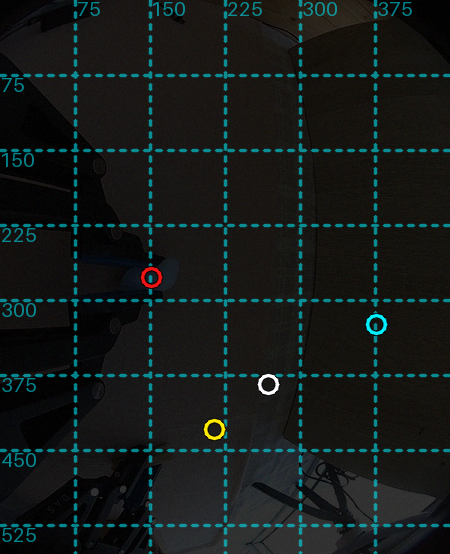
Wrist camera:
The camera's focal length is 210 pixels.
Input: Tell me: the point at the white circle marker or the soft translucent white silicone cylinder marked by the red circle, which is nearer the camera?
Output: the soft translucent white silicone cylinder marked by the red circle
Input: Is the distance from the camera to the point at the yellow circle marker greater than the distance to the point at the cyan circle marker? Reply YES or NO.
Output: YES
